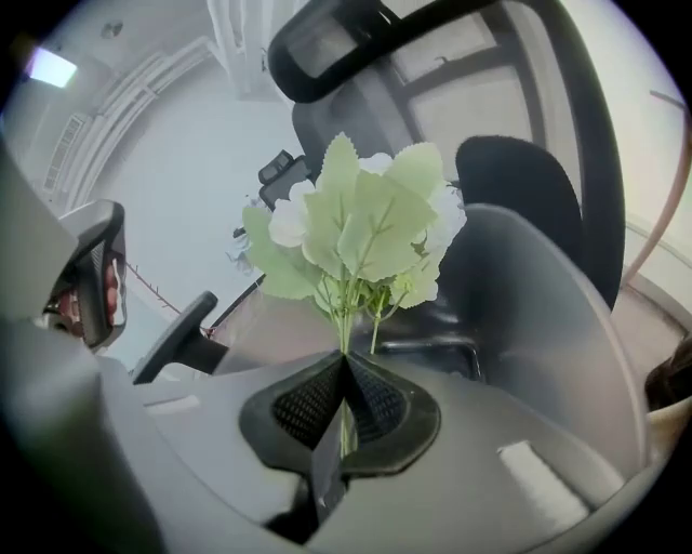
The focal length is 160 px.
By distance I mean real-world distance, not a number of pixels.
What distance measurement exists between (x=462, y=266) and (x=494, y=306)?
0.248 ft

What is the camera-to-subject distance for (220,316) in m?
2.037

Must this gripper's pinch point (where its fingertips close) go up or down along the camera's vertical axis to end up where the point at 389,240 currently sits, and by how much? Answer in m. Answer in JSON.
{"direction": "up", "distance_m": 0.072}

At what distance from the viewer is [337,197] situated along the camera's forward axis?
0.096 m

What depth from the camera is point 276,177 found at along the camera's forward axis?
4.027ft

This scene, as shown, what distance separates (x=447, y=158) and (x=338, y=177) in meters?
1.477

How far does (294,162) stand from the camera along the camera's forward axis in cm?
116.7

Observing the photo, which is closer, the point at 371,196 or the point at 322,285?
the point at 371,196

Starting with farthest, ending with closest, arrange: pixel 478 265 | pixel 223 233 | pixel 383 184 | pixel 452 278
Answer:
1. pixel 223 233
2. pixel 452 278
3. pixel 478 265
4. pixel 383 184

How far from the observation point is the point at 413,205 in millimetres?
89

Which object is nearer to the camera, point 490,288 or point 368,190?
point 368,190

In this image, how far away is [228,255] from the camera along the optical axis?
4.513 ft

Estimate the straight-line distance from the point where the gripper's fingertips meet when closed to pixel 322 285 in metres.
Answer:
0.045

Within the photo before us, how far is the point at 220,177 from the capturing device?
1.411m

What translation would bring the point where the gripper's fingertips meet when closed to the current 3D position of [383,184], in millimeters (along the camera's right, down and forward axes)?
(28, -101, -22)

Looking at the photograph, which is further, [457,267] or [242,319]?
[242,319]

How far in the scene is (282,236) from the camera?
10.5 cm

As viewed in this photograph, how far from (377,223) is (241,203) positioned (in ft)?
6.876

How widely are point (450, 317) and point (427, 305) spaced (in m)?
0.043

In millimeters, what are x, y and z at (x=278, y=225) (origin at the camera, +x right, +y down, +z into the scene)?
(-47, -31, 105)

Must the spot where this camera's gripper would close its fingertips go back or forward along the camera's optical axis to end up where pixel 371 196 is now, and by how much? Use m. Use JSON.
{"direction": "back", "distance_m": 0.019}

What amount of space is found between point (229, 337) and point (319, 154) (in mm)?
2243

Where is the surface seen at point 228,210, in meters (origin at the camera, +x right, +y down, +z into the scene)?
(-1.358, -0.698, 1.587)

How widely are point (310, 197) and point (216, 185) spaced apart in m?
2.157

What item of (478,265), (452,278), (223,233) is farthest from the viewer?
(223,233)

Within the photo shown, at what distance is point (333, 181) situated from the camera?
0.309 feet

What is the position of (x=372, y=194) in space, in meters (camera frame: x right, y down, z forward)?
(0.015, -0.043, 0.087)
